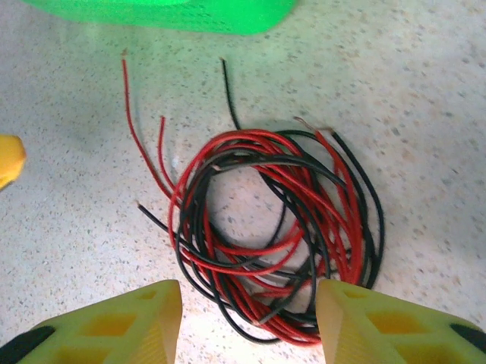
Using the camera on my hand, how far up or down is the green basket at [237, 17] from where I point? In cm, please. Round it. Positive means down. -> -9
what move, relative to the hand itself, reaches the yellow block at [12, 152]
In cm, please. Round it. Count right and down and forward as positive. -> -15, -1, 11
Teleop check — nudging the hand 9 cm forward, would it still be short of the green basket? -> yes
